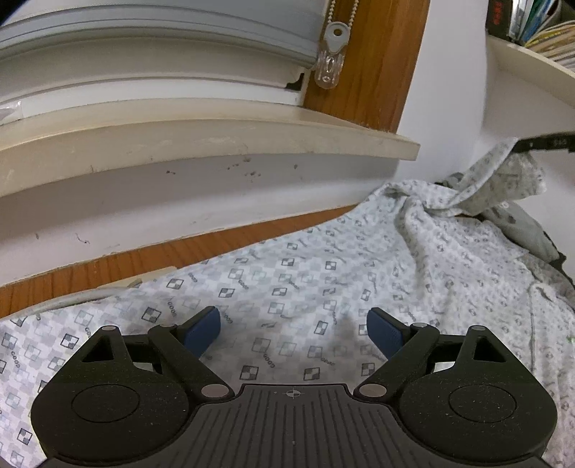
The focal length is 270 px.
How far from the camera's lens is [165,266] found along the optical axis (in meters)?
0.19

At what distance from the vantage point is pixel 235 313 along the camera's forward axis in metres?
0.16

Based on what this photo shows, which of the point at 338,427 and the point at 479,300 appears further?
the point at 479,300

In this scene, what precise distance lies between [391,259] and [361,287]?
6.1 centimetres

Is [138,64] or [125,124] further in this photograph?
[138,64]

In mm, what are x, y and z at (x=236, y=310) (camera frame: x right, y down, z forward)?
(-35, 42, 163)

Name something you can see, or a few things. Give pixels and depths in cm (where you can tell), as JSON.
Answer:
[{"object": "beige window sill", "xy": [215, 143]}, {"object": "blind-cord weight", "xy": [329, 61]}, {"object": "white garment", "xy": [323, 281], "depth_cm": 20.5}]

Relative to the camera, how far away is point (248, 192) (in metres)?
0.25

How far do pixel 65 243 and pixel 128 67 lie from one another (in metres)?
0.17

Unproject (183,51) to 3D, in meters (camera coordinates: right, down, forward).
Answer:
(-0.107, -0.187, 0.196)

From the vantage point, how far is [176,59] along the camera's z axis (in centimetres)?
19.9

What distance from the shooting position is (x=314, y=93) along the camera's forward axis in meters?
0.31

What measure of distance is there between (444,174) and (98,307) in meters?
0.70

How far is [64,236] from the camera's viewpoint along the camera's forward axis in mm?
148

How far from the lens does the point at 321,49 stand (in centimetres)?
26.0

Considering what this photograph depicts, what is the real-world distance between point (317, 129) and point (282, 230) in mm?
106

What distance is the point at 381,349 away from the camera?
11.3cm

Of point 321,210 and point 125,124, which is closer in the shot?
point 125,124
